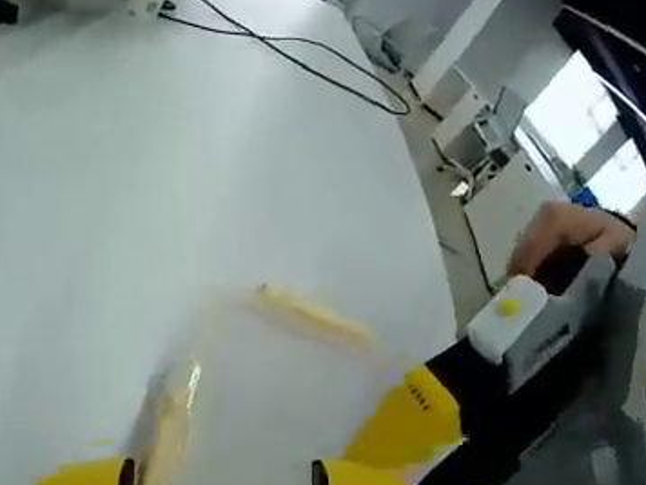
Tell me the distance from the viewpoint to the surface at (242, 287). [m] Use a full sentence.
From where the picture was taken, the surface at (242, 287) is about 0.259 m away.
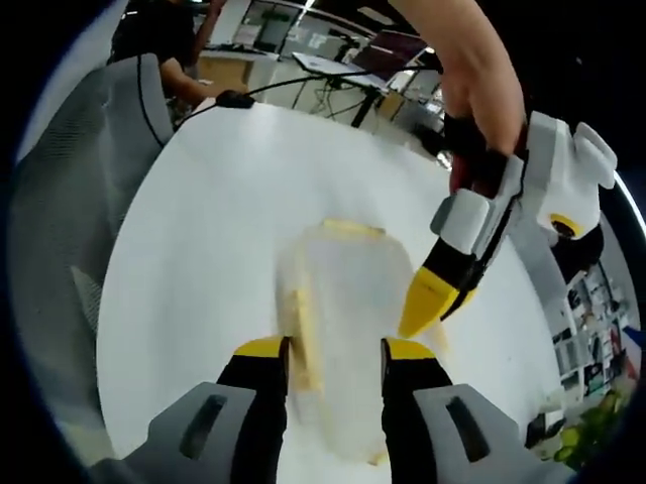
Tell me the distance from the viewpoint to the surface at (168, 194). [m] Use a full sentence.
From where the picture was taken, the surface at (168, 194) is about 0.198 m away.
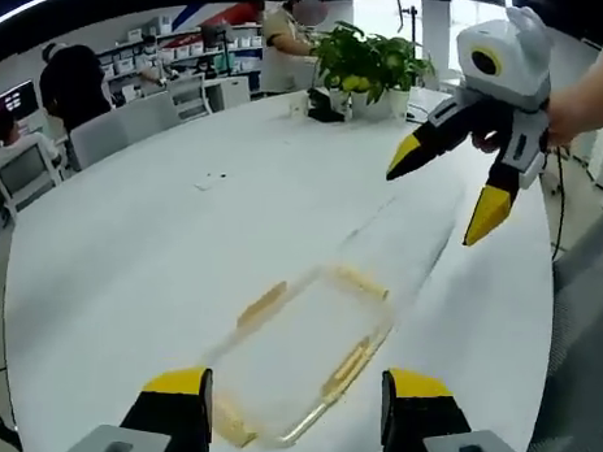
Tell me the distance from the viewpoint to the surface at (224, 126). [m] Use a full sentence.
From where the picture was taken, the surface at (224, 126) is about 0.843 m away.
